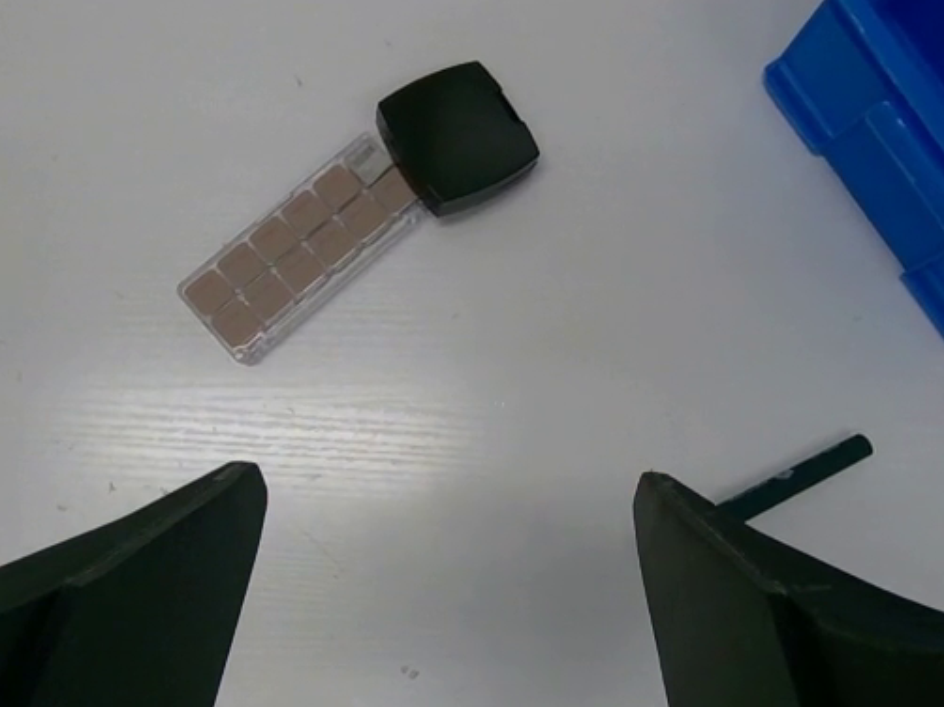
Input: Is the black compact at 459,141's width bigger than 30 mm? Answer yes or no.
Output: Yes.
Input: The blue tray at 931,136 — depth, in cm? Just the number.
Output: 31.7
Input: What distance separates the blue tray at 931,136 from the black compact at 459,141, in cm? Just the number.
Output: 21.1
